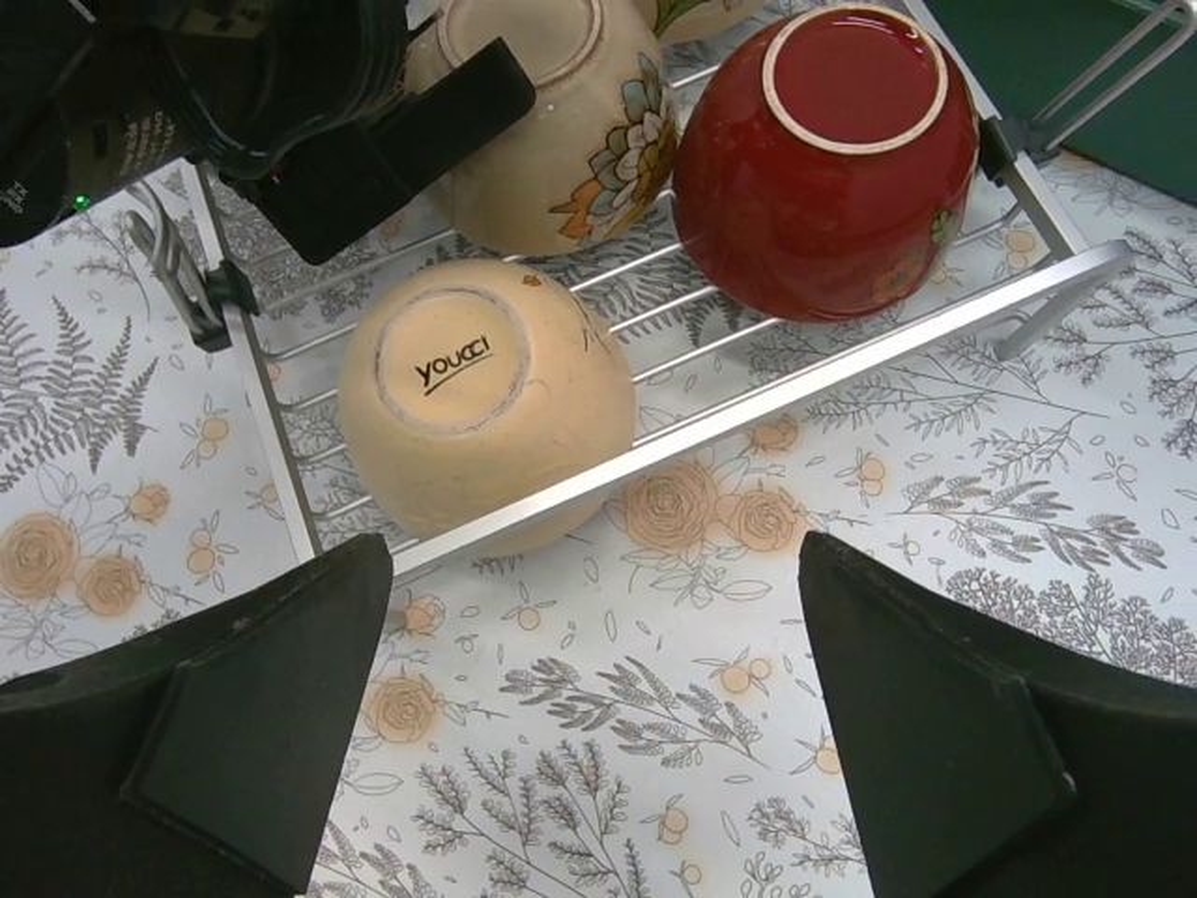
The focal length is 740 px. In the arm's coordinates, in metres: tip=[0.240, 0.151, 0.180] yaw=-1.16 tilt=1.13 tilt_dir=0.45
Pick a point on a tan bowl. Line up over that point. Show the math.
Tan bowl: at (489, 391)
Going straight down, the gripper lands at: (630, 604)
Gap right in the image: about -0.037 m
Gap up in the image: about 0.055 m
Image right, in the arm's axes = (cos(yaw), sin(yaw)) = (cos(-1.16), sin(-1.16)) = (0.399, -0.917)
Image up, in the arm's axes = (-sin(yaw), cos(yaw)) = (0.917, 0.399)
Move = gap right * image right + gap up * image up = -0.037 * (0.399, -0.917) + 0.055 * (0.917, 0.399) = (0.036, 0.056) m
Goal = tip + move = (0.240, 0.151) + (0.036, 0.056) = (0.276, 0.207) m
Distance to move = sqrt(0.036^2 + 0.056^2) = 0.067 m
Lined up already (within 0.02 m)? 0.067 >= 0.02, so no
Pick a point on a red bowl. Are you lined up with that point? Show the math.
Red bowl: at (825, 169)
Going straight down, the gripper lands at: (630, 604)
Gap right in the image: about 0.069 m
Gap up in the image: about 0.130 m
Image right, in the arm's axes = (cos(yaw), sin(yaw)) = (cos(-1.16), sin(-1.16)) = (0.399, -0.917)
Image up, in the arm's axes = (-sin(yaw), cos(yaw)) = (0.917, 0.399)
Move = gap right * image right + gap up * image up = 0.069 * (0.399, -0.917) + 0.130 * (0.917, 0.399) = (0.147, -0.011) m
Goal = tip + move = (0.240, 0.151) + (0.147, -0.011) = (0.387, 0.140) m
Distance to move = sqrt(0.147^2 + (-0.011)^2) = 0.147 m
Lined up (within 0.02 m)? 0.147 >= 0.02, so no
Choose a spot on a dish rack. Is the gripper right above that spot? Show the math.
Dish rack: at (1074, 266)
Going straight down, the gripper lands at: (630, 604)
Gap right in the image: about 0.145 m
Gap up in the image: about 0.097 m
Image right, in the arm's axes = (cos(yaw), sin(yaw)) = (cos(-1.16), sin(-1.16)) = (0.399, -0.917)
Image up, in the arm's axes = (-sin(yaw), cos(yaw)) = (0.917, 0.399)
Move = gap right * image right + gap up * image up = 0.145 * (0.399, -0.917) + 0.097 * (0.917, 0.399) = (0.147, -0.094) m
Goal = tip + move = (0.240, 0.151) + (0.147, -0.094) = (0.387, 0.057) m
Distance to move = sqrt(0.147^2 + (-0.094)^2) = 0.174 m
Lined up (within 0.02 m)? 0.174 >= 0.02, so no
